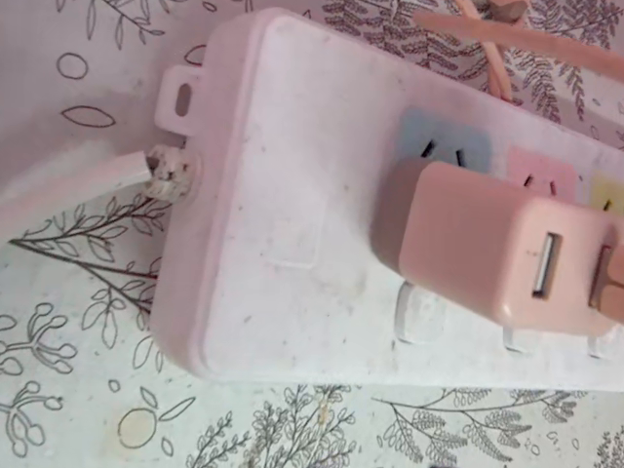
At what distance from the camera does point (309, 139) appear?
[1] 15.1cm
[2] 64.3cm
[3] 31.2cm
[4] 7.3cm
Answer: 1
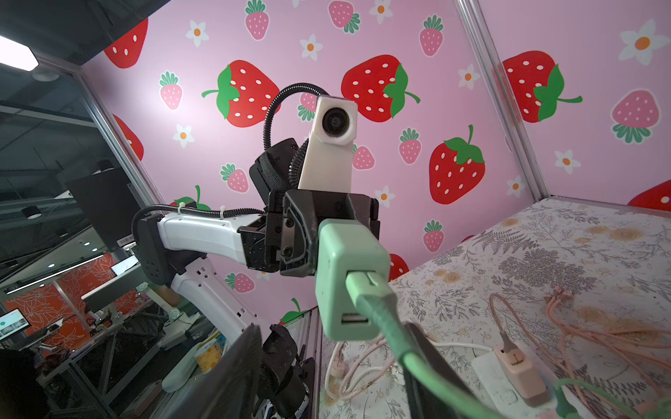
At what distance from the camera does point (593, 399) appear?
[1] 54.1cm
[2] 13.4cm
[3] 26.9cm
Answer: 3
